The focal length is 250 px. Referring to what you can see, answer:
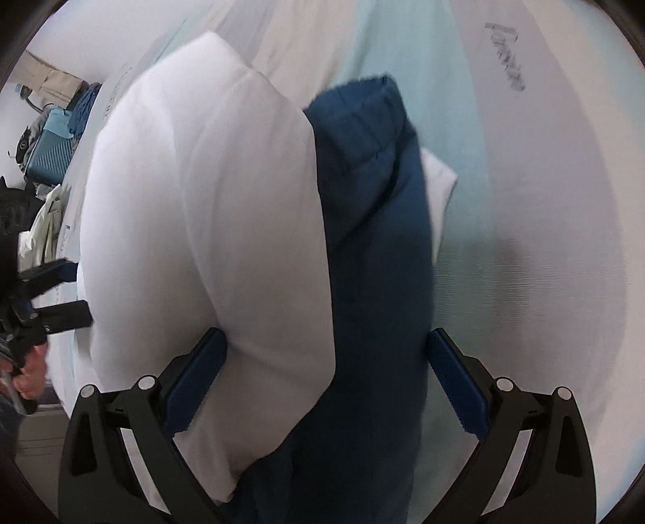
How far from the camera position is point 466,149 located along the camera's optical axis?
132 mm

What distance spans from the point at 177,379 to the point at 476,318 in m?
0.14

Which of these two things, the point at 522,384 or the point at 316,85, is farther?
the point at 316,85

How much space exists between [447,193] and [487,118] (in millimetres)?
77

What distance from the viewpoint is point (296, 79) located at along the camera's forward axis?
0.19 m

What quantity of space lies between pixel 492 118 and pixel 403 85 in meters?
0.07

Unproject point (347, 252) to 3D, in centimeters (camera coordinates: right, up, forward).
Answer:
(1.0, 0.5, 11.8)

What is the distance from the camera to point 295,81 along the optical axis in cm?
18.6

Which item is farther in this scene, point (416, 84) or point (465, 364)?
point (416, 84)

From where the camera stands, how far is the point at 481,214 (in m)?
0.12

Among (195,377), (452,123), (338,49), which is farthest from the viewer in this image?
(338,49)

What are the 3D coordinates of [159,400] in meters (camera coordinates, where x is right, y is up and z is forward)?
(-0.051, -0.042, 0.055)

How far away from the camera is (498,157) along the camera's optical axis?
124 mm

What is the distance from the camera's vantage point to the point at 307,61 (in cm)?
18.4

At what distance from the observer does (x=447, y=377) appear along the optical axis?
8.5 cm

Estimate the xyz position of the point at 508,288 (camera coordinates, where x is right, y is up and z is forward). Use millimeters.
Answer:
(102, -14, 112)

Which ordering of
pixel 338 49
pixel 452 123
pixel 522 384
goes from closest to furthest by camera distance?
pixel 522 384 < pixel 452 123 < pixel 338 49

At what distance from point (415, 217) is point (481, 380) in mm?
87

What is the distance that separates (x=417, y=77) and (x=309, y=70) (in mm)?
100

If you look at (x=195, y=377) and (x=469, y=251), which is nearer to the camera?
(x=195, y=377)

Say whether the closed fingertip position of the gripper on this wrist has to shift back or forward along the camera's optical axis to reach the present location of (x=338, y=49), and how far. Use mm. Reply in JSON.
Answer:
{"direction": "forward", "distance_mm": 46}

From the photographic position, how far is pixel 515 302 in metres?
0.11

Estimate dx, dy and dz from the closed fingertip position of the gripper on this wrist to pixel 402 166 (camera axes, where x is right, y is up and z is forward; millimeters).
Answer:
(43, 91, 1)

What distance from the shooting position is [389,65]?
158mm

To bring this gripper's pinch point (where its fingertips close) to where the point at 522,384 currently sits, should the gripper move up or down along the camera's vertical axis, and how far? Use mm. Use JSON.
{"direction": "down", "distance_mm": 33}

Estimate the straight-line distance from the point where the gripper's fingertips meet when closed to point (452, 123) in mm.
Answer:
159

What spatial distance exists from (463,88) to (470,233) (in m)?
0.12
